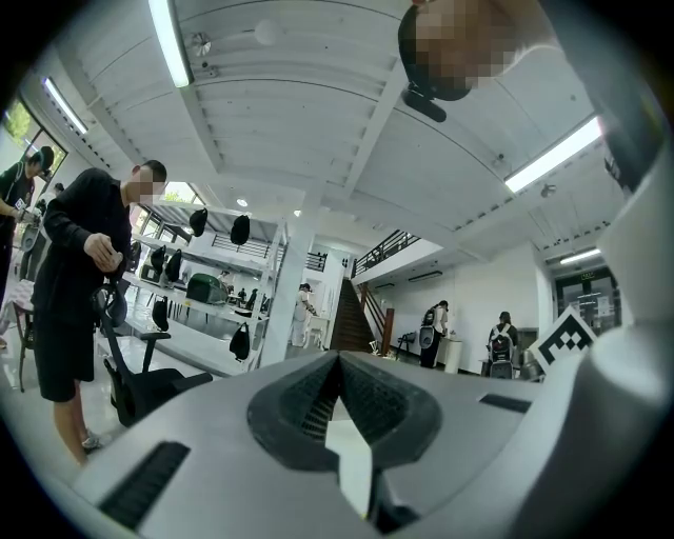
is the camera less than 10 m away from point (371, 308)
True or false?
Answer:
true
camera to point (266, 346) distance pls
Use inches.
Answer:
around 58 in
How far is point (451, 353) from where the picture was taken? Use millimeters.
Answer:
around 2583 mm
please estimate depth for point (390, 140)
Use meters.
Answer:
around 1.27 m
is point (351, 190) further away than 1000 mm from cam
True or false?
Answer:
true
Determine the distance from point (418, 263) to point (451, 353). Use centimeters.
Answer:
around 202 cm
